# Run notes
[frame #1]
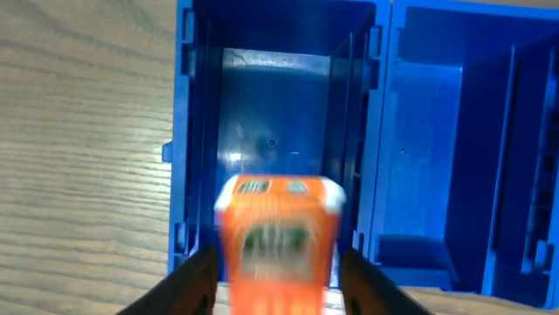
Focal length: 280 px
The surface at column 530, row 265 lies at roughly 0.154 m from the camera.
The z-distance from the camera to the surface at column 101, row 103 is 0.211 m.
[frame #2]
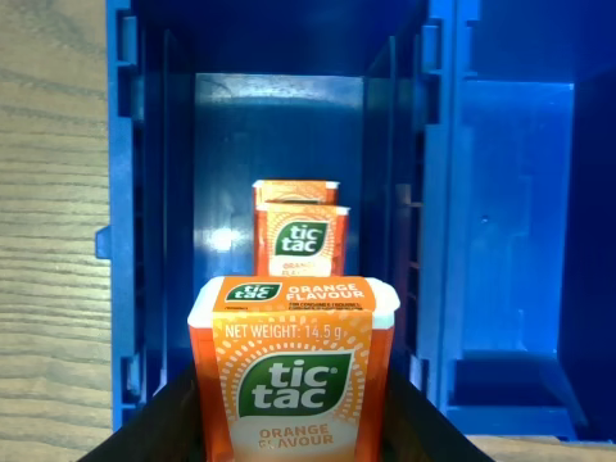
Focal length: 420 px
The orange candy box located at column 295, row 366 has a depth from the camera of 0.076 m.
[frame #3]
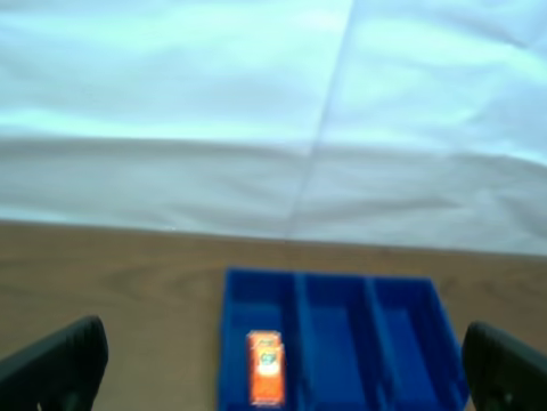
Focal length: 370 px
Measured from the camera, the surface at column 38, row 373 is 0.077 m away.
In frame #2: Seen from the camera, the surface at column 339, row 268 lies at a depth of 0.163 m.
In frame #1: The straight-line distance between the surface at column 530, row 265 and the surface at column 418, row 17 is 0.147 m.
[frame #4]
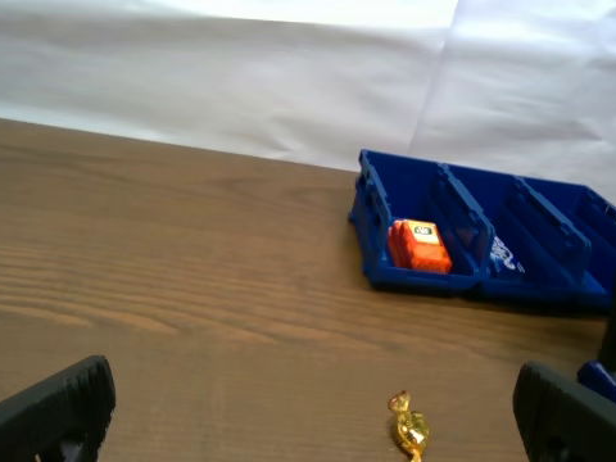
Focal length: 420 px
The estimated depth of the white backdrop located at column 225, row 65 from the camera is 0.539 m.
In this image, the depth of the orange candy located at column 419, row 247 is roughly 0.393 m.
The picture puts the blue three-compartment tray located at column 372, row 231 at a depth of 0.412 m.
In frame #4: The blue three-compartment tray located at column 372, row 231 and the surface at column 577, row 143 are 0.413 m apart.
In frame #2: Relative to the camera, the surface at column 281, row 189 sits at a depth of 0.172 m.
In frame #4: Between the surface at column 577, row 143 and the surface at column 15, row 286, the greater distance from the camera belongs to the surface at column 577, row 143.
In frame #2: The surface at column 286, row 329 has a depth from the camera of 0.074 m.
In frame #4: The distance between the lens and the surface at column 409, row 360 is 0.334 m.
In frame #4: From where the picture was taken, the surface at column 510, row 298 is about 0.413 m away.
